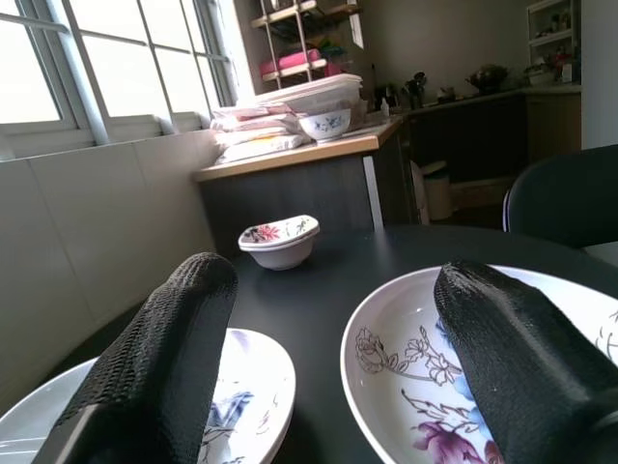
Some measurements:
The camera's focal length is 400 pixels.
Of the point at (386, 446) and the point at (258, 356), nearest the camera position is the point at (386, 446).
The point at (272, 281) has a depth from the camera of 604 millimetres.
Straight-line distance, the point at (258, 356) to the point at (386, 446): 193 millimetres.
